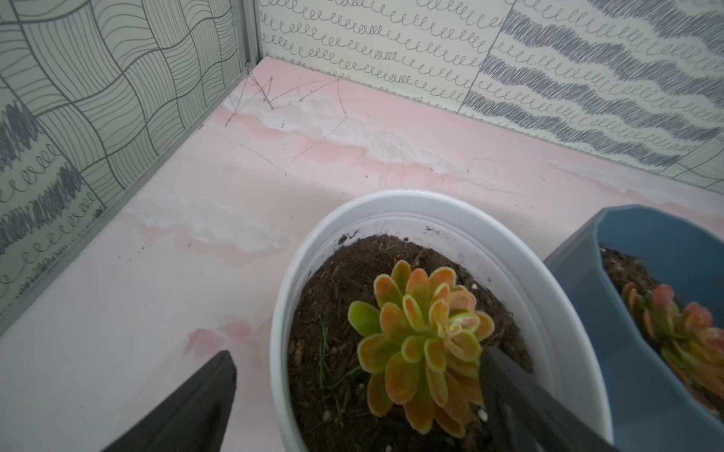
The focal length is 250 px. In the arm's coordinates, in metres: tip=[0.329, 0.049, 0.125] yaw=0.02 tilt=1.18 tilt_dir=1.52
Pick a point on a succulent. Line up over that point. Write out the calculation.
Succulent: at (426, 330)
Where the gripper would land: (351, 372)
Error right in the picture ≈ 0.026 m
Error up in the picture ≈ 0.010 m
Picture right, in the arm's axes = (cos(yaw), sin(yaw)) = (cos(0.02), sin(0.02)) = (1.000, 0.020)
Picture up, in the arm's axes = (-sin(yaw), cos(yaw)) = (-0.020, 1.000)
Move = error right × picture right + error up × picture up = 0.026 × (1.000, 0.020) + 0.010 × (-0.020, 1.000) = (0.026, 0.011) m
New position = tip + move = (0.329, 0.049) + (0.026, 0.011) = (0.355, 0.060) m
Distance to move = √(0.026² + 0.011²) = 0.028 m
Lined up already (within 0.02 m)? 0.028 ≥ 0.02, so no
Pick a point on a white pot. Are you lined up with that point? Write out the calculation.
White pot: at (441, 223)
Where the gripper would land: (351, 372)
Error right in the picture ≈ 0.052 m
Error up in the picture ≈ 0.074 m
Picture right, in the arm's axes = (cos(yaw), sin(yaw)) = (cos(0.02), sin(0.02)) = (1.000, 0.020)
Picture up, in the arm's axes = (-sin(yaw), cos(yaw)) = (-0.020, 1.000)
Move = error right × picture right + error up × picture up = 0.052 × (1.000, 0.020) + 0.074 × (-0.020, 1.000) = (0.051, 0.075) m
New position = tip + move = (0.329, 0.049) + (0.051, 0.075) = (0.380, 0.124) m
Distance to move = √(0.051² + 0.075²) = 0.091 m
Lined up (within 0.02 m)? 0.091 ≥ 0.02, so no
